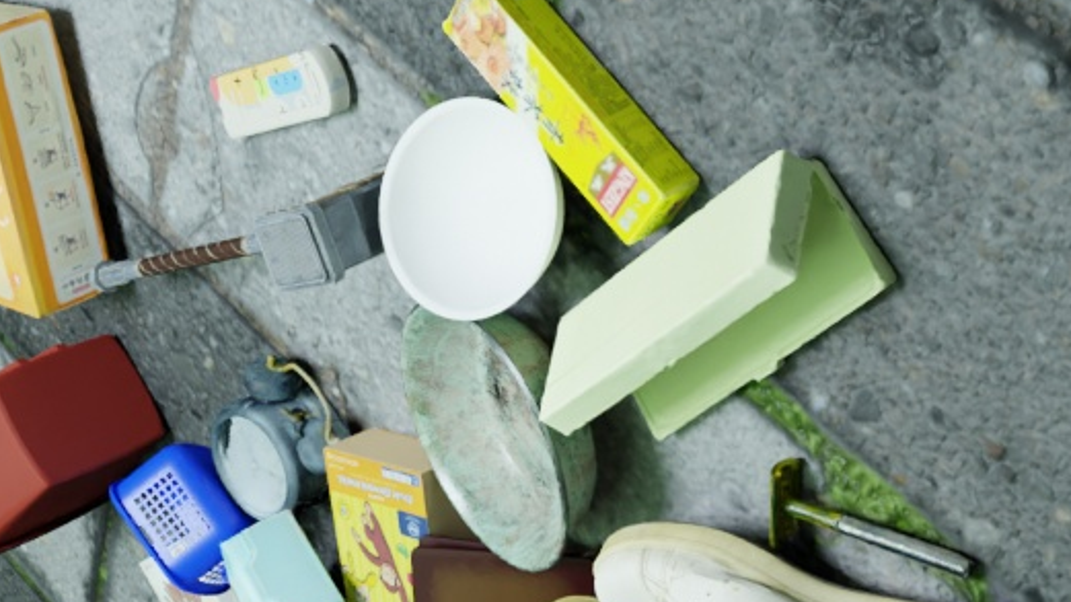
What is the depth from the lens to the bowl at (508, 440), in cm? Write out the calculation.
Opposite edges: (420, 308), (551, 567)
Actual span across the line of sight ~ 15.5 cm
Span in pixels = sqrt((551 - 420)**2 + (567 - 308)**2) = 290 px
Focal length ~ 1890 px
Distance = focal length * actual span / span in pixels = 1890 * 15.5 / 290 = 101.0 cm
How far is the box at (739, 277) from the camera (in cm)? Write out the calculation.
Opposite edges: (544, 424), (851, 205)
Actual span across the line of sight ~ 17.6 cm
Span in pixels = sqrt((851 - 544)**2 + (424 - 205)**2) = 377 px
Distance = focal length * actual span / span in pixels = 1890 * 17.6 / 377 = 88.2 cm
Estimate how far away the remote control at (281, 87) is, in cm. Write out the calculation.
Opposite edges: (219, 112), (349, 73)
Actual span across the line of sight ~ 7.7 cm
Span in pixels = sqrt((349 - 219)**2 + (112 - 73)**2) = 136 px
Distance = focal length * actual span / span in pixels = 1890 * 7.7 / 136 = 107.0 cm
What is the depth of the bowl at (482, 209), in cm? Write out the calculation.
Opposite edges: (471, 97), (471, 322)
Actual span across the line of sight ~ 11.4 cm
Span in pixels = 322 - 97 = 225 px
Distance = focal length * actual span / span in pixels = 1890 * 11.4 / 225 = 95.8 cm
